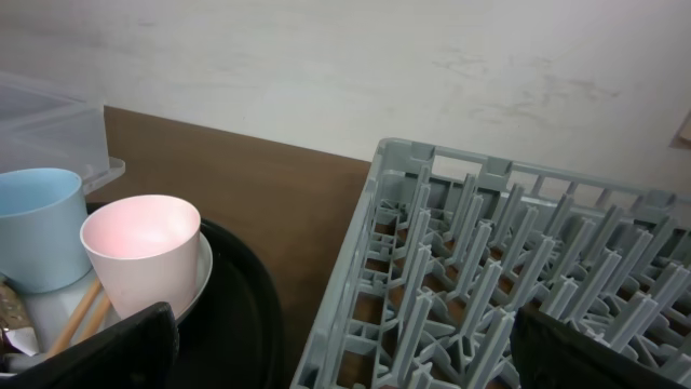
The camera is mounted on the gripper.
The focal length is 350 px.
Question: Is it the case that pixel (569, 240) lies farther from the camera than pixel (208, 337)? (yes/no)
Answer: yes

Question: From the camera, how far is pixel (108, 89)?
Answer: roughly 703 mm

Question: Measure the straight-line distance from pixel (86, 268) to pixel (347, 216).
Answer: roughly 285 mm

Question: Where along the depth axis is pixel (50, 352), counting from the camera?
Answer: roughly 232 mm

Question: Calculate the distance from pixel (208, 337) to pixel (108, 89).
Answer: roughly 648 mm

Question: Would pixel (347, 216) be more than 690 mm from the camera in this shot? (yes/no)
Answer: no

